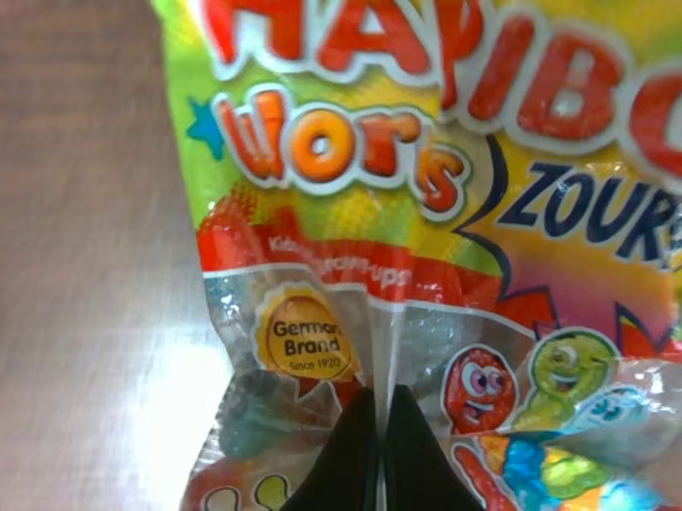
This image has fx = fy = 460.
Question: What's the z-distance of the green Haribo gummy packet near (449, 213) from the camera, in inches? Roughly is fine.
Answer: Maybe 4 inches.

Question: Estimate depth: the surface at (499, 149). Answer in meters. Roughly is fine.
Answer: The surface at (499, 149) sits about 0.10 meters away.

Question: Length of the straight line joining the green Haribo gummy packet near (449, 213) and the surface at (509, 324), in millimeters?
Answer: About 29 millimeters, straight-line.

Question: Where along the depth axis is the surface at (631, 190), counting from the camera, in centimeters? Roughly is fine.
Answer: It's 11 centimeters away.

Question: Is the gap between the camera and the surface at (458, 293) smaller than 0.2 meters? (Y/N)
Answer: Y

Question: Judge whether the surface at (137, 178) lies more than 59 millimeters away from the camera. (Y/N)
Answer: Y

